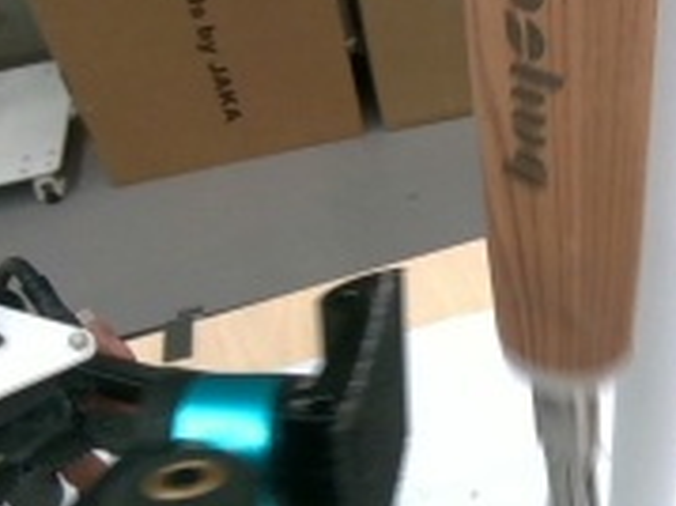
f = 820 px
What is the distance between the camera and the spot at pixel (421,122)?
221 centimeters

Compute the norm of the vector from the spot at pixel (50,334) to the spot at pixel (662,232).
21 centimeters

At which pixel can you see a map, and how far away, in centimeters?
Not in frame

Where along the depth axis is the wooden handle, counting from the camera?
11 centimeters

